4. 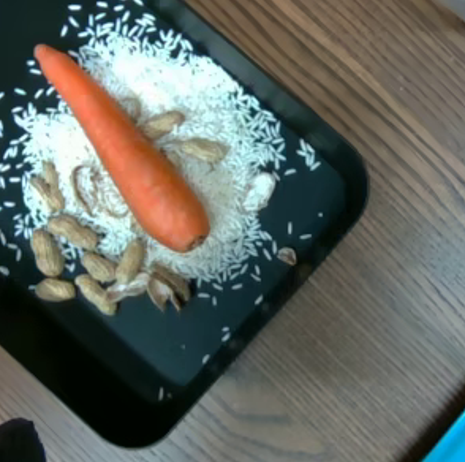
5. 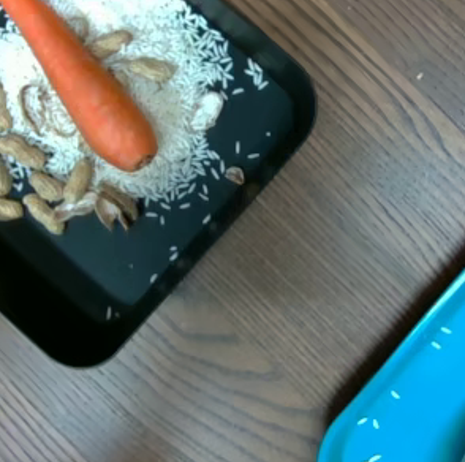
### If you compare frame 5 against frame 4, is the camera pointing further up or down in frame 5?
down

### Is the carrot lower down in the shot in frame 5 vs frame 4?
no

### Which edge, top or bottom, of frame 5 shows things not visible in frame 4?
bottom

